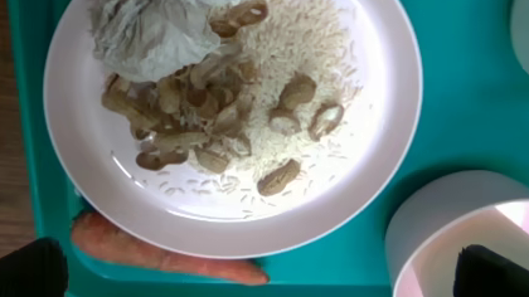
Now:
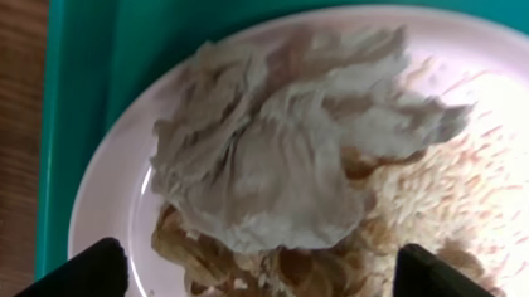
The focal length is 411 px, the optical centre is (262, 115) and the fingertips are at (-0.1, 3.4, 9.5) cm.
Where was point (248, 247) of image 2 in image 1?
[154, 71]
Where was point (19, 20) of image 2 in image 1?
out of view
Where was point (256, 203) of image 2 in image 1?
[154, 42]
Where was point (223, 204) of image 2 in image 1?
[136, 49]
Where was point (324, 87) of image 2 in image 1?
out of view
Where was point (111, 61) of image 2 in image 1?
out of view
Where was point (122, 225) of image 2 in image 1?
[81, 96]
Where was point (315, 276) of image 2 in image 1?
[209, 101]
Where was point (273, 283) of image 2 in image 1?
[189, 120]
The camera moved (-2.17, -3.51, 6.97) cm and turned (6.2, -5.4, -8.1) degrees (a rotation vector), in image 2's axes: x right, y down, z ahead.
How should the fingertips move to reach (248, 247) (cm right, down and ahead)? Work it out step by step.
Same point in image 1: (154, 71)
Lens distortion: small
Without the rotation = (154, 71) rotated by (-6.2, 5.4, 8.1) degrees = (199, 104)
Shift in y = 104 - 247 = -143 px
Pixels from centre = 104 - 115 = -11 px
Depth = (focal length * move down - pixels from centre * move ahead) / shift = (411 * (-3.51) - (-11) * 6.97) / (-143) = (-1442.61 - (-76.67)) / (-143) = -1365.94 / (-143) = 9.6 cm
Right of the camera = (x - centre x) * depth / focal length = (248 - 262) * 9.6 / 411 = -0.3 cm
Down from the camera = (y - centre y) * depth / focal length = (247 - 115) * 9.6 / 411 = 3.1 cm
Offset = (right, down, depth) - fingertips = (-0.3, 3.1, 9.6) - (-0.1, 3.4, 9.5) = (-0.2, -0.3, 0.1) cm
Is that point where the fingertips would close? yes
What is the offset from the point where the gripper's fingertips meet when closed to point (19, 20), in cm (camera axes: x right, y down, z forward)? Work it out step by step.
Same point in image 1: out of view, so can't triangulate
Depth by eye ≈ 13.1 cm
Right of the camera = (x - centre x) * depth / focal length = (19 - 262) * 13.1 / 411 = -7.7 cm
Down from the camera = (y - centre y) * depth / focal length = (20 - 115) * 13.1 / 411 = -3.0 cm
Offset = (right, down, depth) - fingertips = (-7.7, -3.0, 13.1) - (-0.1, 3.4, 9.5) = (-7.6, -6.4, 3.6) cm
Is that point where the fingertips would close? no
